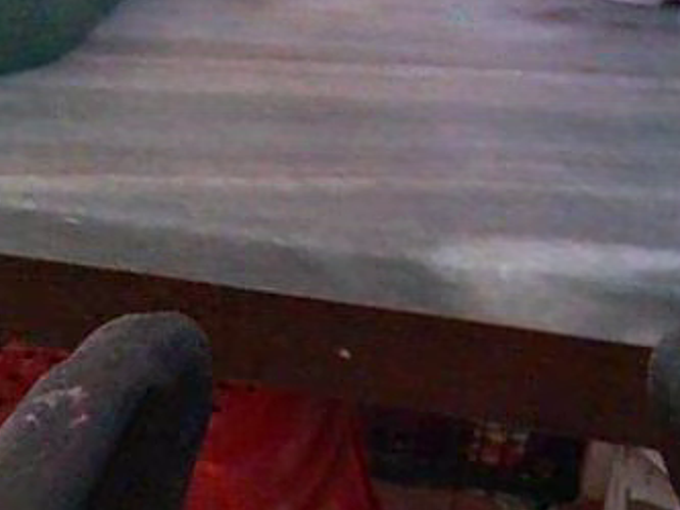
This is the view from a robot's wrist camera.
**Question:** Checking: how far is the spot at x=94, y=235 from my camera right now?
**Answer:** 19.5 centimetres

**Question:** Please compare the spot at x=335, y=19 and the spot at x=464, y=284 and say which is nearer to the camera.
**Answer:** The spot at x=464, y=284

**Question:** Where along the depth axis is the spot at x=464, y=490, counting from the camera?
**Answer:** 89.5 centimetres

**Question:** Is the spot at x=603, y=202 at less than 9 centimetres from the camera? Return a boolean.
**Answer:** False

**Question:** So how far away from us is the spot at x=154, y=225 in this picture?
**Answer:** 18.9 centimetres

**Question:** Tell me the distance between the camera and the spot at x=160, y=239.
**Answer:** 19.1 centimetres

